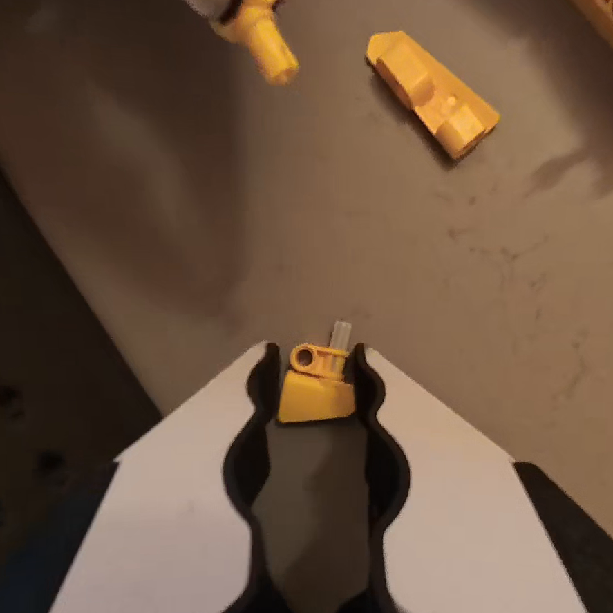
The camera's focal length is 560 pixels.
Input: How far off is the pale axle stub at (340, 332) from whoever took this picture?
Output: 15.1 cm.
Input: How far off is pixel (558, 334) from whoever took this picture?
Output: 14.6 cm.
Input: How far off is the small yellow connector at (311, 390) from whoever took this picture?
Output: 14.6 cm.
Input: How far off is pixel (128, 114) from whoever took this picture?
Output: 17.1 cm.
